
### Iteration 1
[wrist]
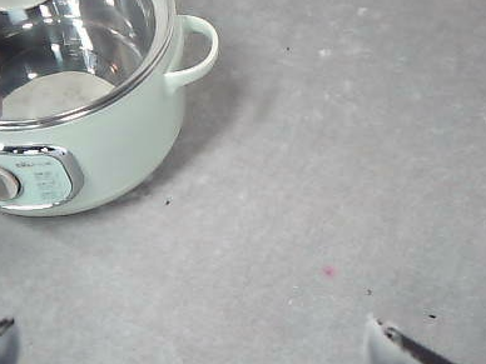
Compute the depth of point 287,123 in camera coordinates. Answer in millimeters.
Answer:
577
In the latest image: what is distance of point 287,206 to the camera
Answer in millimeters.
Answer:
522
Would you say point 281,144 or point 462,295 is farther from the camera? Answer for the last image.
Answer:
point 281,144

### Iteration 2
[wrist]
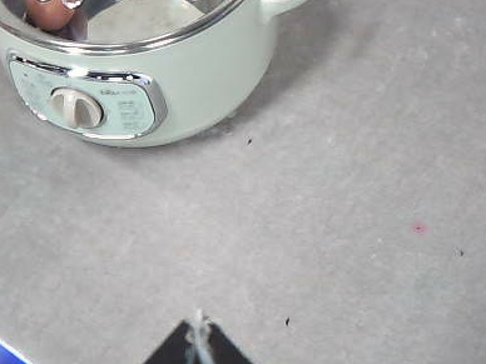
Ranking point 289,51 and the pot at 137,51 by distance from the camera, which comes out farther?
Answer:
point 289,51
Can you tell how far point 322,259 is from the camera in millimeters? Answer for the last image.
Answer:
450

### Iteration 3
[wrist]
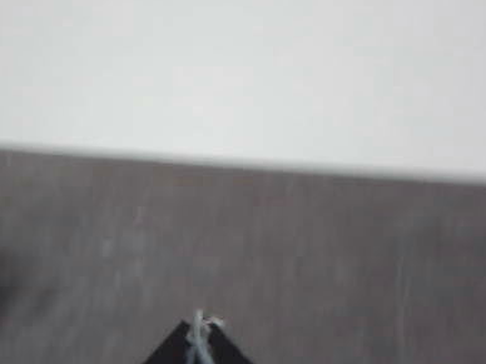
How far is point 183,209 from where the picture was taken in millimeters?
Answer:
633
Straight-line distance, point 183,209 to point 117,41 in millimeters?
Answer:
251
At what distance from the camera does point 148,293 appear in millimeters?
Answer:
473

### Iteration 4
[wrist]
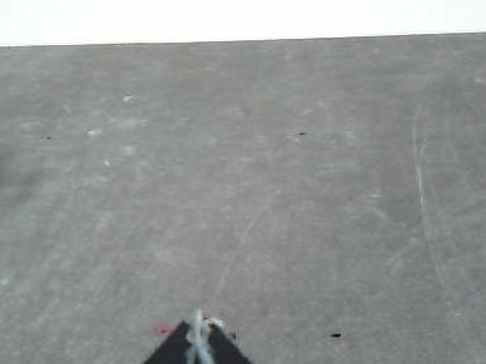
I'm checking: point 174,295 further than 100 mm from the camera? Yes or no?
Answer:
yes
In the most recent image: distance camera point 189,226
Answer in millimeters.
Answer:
372
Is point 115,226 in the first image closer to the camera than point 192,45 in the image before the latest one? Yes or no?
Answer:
yes
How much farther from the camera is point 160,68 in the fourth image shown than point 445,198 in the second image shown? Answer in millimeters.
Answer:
178
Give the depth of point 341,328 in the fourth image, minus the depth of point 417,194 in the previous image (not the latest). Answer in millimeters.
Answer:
-432
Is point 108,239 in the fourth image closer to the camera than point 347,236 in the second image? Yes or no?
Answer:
yes
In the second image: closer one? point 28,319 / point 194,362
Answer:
point 194,362
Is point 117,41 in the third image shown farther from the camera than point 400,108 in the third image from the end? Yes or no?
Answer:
yes
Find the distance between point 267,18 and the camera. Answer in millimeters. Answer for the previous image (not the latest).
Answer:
712
